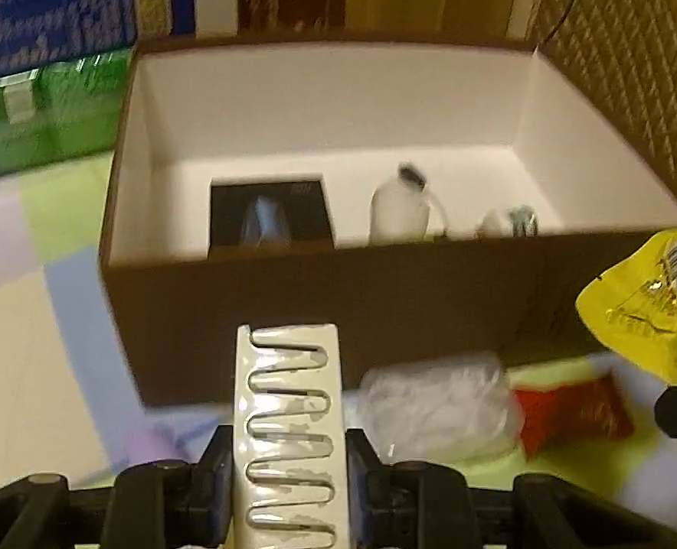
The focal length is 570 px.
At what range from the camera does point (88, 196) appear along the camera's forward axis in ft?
1.462

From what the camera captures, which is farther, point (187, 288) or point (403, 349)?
point (403, 349)

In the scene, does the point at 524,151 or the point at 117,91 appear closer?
the point at 117,91

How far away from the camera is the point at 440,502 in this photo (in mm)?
87

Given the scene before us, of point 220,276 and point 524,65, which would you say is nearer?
point 220,276

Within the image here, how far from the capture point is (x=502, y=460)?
0.312m

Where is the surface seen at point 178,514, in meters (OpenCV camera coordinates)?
(-0.029, 0.044, 0.094)

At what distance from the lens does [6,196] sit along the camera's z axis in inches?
17.26

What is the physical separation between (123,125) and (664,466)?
15.82 inches

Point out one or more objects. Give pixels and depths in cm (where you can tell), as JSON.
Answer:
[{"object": "crumpled clear bag", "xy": [439, 412]}, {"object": "brown box", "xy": [381, 305], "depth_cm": 27.9}, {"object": "red packet", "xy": [573, 416], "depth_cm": 30.4}, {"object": "small white bottle", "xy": [400, 209]}, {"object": "black carton", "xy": [270, 213], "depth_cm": 37.1}]

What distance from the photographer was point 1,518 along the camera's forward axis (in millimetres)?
77

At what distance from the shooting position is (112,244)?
25.1cm

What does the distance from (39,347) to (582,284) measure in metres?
0.339

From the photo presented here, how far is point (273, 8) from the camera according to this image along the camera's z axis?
54.8 cm

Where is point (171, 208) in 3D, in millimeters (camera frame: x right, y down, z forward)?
(-132, -54, 440)

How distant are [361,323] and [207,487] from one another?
189 mm

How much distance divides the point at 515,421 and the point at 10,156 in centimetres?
45.5

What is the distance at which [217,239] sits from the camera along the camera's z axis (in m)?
0.351
